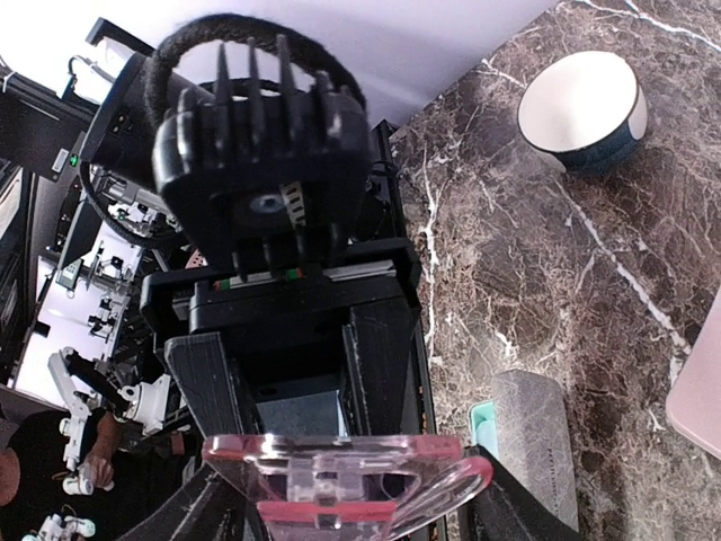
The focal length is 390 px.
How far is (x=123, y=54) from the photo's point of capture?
0.283 meters

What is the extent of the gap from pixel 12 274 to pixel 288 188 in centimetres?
480.7

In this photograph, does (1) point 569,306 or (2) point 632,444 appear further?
(1) point 569,306

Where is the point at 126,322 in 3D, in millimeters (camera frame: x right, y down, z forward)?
(-1972, 455, 3005)

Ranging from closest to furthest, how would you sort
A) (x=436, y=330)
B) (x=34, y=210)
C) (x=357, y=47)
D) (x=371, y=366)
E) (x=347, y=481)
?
(x=347, y=481)
(x=371, y=366)
(x=436, y=330)
(x=357, y=47)
(x=34, y=210)

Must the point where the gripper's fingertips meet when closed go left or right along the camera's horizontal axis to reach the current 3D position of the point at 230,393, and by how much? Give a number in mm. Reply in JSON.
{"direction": "left", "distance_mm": 35}

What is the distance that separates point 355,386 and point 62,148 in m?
0.875

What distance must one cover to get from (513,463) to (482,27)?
52.9 cm

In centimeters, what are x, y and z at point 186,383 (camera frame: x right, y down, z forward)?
(-4.9, 3.4, 10.6)

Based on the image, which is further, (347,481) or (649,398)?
(649,398)

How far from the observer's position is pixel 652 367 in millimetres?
198

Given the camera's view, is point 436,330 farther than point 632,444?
Yes

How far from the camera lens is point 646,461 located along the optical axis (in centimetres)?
17.6

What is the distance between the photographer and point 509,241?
0.336 meters

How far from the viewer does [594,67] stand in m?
0.246

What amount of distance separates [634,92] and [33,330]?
12.163ft

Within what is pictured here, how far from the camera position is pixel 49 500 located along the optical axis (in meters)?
0.703

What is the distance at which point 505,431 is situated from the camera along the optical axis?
0.188 metres

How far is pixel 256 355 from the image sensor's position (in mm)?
125

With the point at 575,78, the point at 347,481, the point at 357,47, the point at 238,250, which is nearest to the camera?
the point at 347,481

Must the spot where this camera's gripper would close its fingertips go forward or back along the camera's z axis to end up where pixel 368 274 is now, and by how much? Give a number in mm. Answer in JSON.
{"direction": "forward", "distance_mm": 39}

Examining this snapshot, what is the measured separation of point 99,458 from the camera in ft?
2.736

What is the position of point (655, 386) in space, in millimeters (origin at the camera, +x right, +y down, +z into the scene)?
(201, 76, 192)

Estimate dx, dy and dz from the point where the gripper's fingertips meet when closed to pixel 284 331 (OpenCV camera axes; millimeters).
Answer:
(-21, -33, 27)

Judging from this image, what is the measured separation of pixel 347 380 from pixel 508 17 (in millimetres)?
536

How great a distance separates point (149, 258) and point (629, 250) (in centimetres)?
370.1

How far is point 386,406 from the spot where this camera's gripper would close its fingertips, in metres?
0.023
